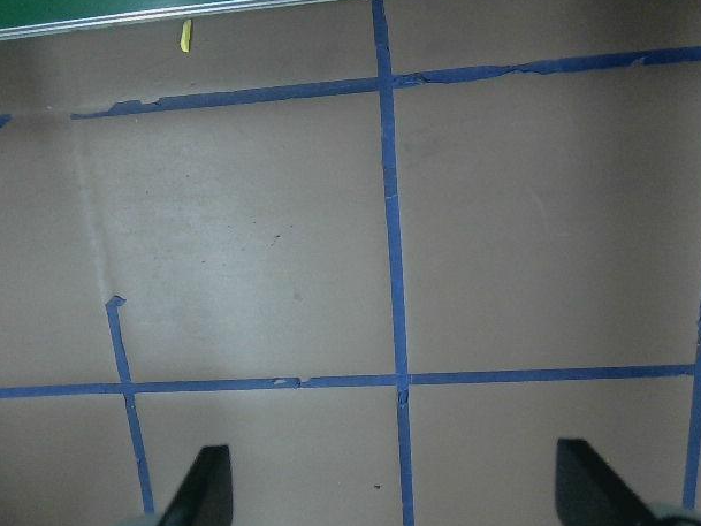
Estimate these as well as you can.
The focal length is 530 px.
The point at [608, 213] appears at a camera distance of 39.9 cm.
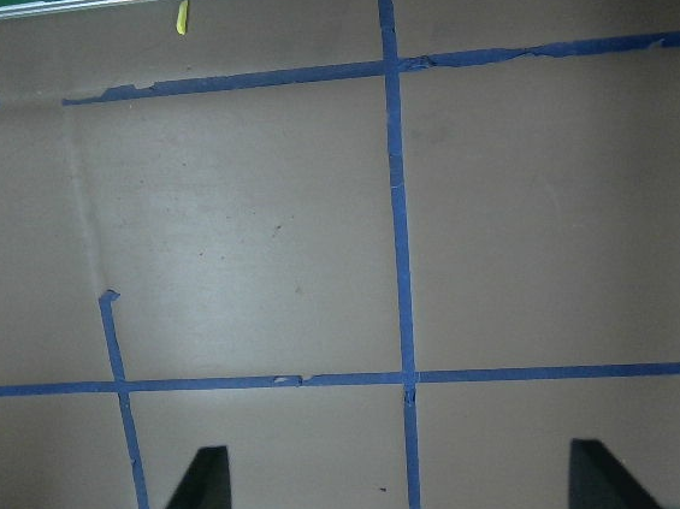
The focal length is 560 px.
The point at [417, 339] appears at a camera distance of 43.8 cm.
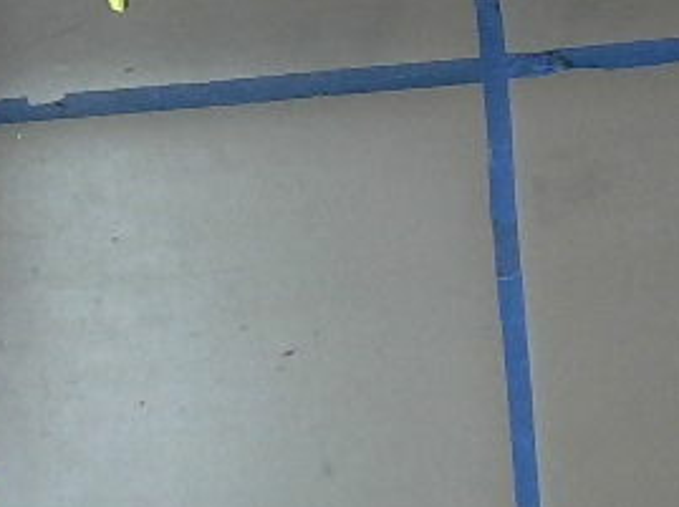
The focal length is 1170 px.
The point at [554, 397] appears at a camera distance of 47.1 cm.
